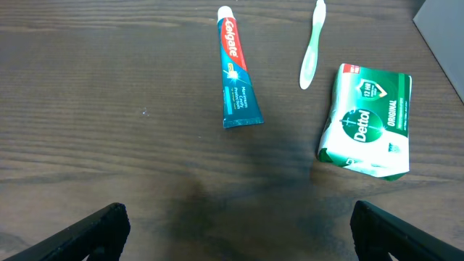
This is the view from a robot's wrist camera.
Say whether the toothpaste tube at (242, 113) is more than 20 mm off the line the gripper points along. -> no
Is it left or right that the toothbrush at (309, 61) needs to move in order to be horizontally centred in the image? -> left
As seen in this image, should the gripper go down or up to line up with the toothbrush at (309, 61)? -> up
